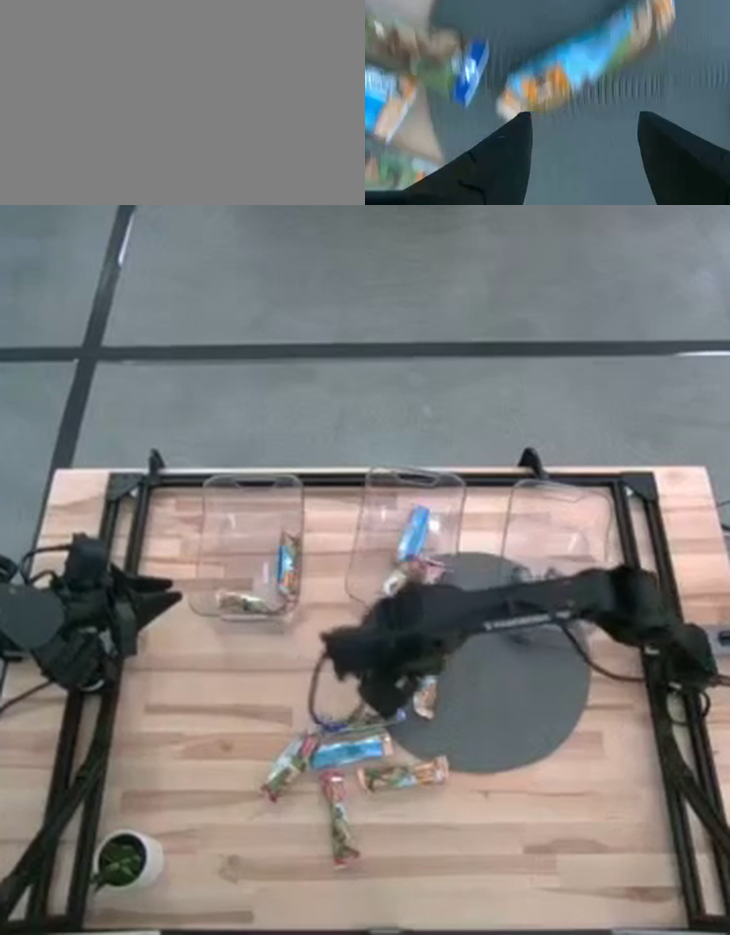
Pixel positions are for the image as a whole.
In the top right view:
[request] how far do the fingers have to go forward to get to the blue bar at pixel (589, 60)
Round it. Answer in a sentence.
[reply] Moving straight along its axis, the tool tip reaches the level of the blue bar at pixel (589, 60) after 4 in.
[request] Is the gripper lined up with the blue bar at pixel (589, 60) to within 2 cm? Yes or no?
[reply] yes
